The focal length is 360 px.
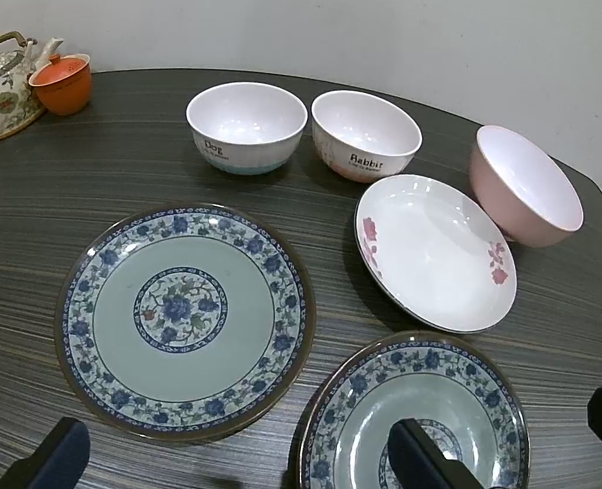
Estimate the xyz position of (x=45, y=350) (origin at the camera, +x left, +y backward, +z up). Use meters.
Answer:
(0.204, -0.231, -0.079)

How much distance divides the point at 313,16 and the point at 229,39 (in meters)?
0.126

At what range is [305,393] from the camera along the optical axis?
25.1 cm

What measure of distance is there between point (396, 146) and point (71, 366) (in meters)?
0.377

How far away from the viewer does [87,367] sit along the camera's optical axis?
0.219 metres

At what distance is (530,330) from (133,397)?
37.5 cm

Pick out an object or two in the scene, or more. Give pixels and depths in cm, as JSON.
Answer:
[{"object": "flat blue-patterned plate", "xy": [185, 315], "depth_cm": 26.6}, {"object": "big pink bowl", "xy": [524, 185], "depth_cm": 40.5}, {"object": "deeper blue-patterned plate", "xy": [367, 462], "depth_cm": 22.0}, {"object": "orange cup", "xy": [61, 85], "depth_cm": 36.4}]

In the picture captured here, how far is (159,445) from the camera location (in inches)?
8.22

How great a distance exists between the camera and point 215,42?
1.554ft

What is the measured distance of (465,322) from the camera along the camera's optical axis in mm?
292

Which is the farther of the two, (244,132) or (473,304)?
(244,132)

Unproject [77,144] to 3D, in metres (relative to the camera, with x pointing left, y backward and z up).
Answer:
(0.268, -0.380, 0.138)

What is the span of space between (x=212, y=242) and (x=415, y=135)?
23.8 centimetres

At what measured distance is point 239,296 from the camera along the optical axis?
0.283 metres

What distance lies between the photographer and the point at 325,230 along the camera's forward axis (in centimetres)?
34.5

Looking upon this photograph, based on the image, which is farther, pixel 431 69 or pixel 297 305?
pixel 431 69

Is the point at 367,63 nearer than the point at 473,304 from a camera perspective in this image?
No

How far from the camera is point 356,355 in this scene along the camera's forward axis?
0.251 m
